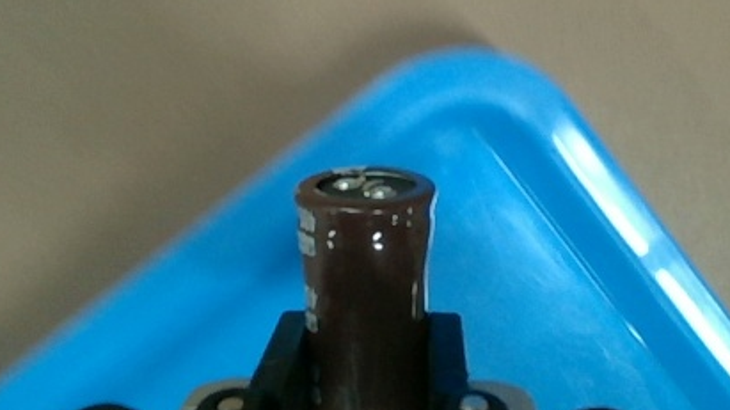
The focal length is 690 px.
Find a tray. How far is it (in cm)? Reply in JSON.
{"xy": [672, 288], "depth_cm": 19.2}
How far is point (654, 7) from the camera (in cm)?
21.7
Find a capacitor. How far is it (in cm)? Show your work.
Pixel: (365, 322)
Edges: (306, 323), (427, 323)
Size in pixels = 427 - 306 = 121 px
Actual size ≈ 2.5 cm
Distance = focal length * actual size / size in pixels = 690 * 2.5 / 121 = 14.3 cm
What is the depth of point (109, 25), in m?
0.21
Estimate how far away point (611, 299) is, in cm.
22.3
